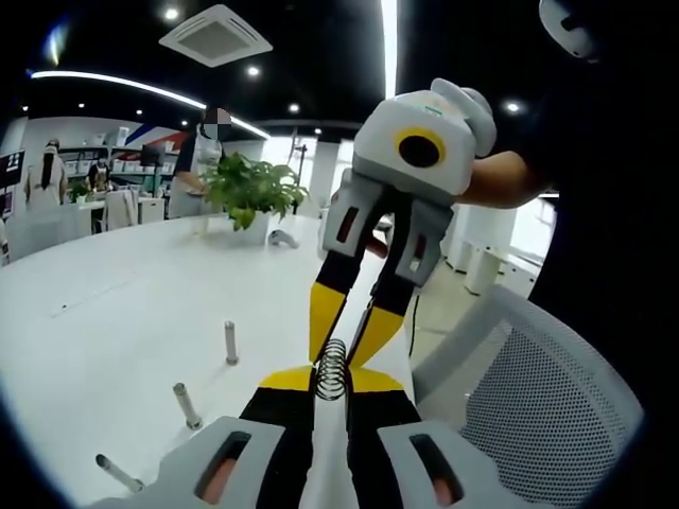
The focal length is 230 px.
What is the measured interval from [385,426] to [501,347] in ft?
0.750

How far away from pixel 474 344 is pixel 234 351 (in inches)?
11.59

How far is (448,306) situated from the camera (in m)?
2.620

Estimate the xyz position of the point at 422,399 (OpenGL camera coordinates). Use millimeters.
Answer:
(123, -192, -257)

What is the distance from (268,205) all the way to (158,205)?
8.770ft

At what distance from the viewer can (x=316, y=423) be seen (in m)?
0.180

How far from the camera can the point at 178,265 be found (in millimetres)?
469

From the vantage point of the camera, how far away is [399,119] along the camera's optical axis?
9.3cm

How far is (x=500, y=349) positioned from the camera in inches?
7.59

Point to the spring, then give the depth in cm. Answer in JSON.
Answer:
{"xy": [331, 369], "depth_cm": 11.5}

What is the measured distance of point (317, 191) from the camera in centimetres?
484.5

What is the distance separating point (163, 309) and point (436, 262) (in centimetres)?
39.5

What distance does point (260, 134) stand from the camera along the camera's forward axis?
14.808ft

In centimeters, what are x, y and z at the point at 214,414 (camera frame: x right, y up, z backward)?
(-11.8, -14.8, -15.8)

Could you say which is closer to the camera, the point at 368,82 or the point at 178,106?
the point at 368,82

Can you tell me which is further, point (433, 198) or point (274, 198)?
point (274, 198)

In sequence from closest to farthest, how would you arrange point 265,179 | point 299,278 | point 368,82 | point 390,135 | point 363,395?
point 363,395, point 390,135, point 299,278, point 265,179, point 368,82

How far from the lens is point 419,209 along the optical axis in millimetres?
143
